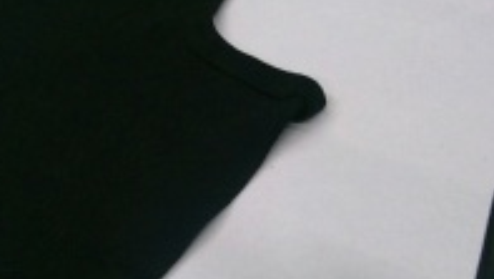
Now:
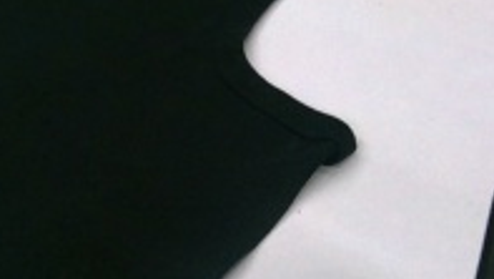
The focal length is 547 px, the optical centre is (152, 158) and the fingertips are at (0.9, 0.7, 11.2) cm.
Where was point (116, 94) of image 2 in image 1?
[90, 73]
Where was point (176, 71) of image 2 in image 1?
[148, 47]
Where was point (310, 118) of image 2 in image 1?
[278, 78]
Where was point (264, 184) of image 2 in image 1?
[236, 144]
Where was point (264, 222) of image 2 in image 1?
[238, 179]
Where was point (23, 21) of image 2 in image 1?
out of view
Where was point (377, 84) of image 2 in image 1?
[344, 42]
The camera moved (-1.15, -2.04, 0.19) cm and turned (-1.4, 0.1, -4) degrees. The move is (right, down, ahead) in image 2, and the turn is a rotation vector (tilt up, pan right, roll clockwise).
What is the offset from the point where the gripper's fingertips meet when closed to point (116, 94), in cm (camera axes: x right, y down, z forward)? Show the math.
Same point in image 1: (90, 73)
Lens distortion: small
Without the rotation = (90, 73) rotated by (1.4, -0.1, 4) degrees = (95, 55)
Disparity in y = 55 - 94 = -39 px
Pixels from centre = 55 - 158 = -103 px
Depth = (focal length · move down - pixels from centre · move ahead) / disparity = (547 · (-2.04) - (-103) · 0.19) / (-39) = (-1115.88 - (-19.57)) / (-39) = -1096.31 / (-39) = 28.1 cm
Right of the camera = (x - centre x) · depth / focal length = (116 - 152) · 28.1 / 547 = -1.8 cm
Down from the camera = (y - centre y) · depth / focal length = (94 - 158) · 28.1 / 547 = -3.3 cm
Offset = (right, down, depth) - fingertips = (-1.8, -3.3, 28.1) - (0.9, 0.7, 11.2) = (-2.7, -4.0, 16.9) cm
Is that point where the fingertips would close? no
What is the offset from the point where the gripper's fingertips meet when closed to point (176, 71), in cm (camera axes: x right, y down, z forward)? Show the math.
Same point in image 1: (148, 47)
Lens distortion: small
Without the rotation = (148, 47) rotated by (1.4, -0.1, 4) degrees = (155, 33)
Disparity in y = 33 - 71 = -38 px
Pixels from centre = 33 - 158 = -125 px
Depth = (focal length · move down - pixels from centre · move ahead) / disparity = (547 · (-2.04) - (-125) · 0.19) / (-38) = (-1115.88 - (-23.75)) / (-38) = -1092.13 / (-38) = 28.7 cm
Right of the camera = (x - centre x) · depth / focal length = (176 - 152) · 28.7 / 547 = 1.3 cm
Down from the camera = (y - centre y) · depth / focal length = (71 - 158) · 28.7 / 547 = -4.6 cm
Offset = (right, down, depth) - fingertips = (1.3, -4.6, 28.7) - (0.9, 0.7, 11.2) = (0.4, -5.3, 17.5) cm
Is that point where the fingertips would close? no
